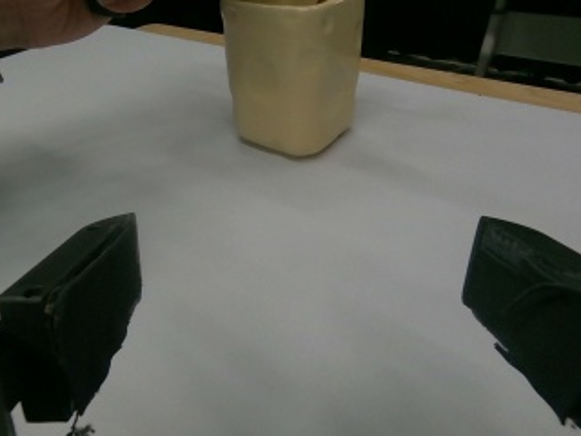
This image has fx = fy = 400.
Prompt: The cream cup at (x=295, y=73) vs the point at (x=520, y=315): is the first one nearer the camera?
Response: nope

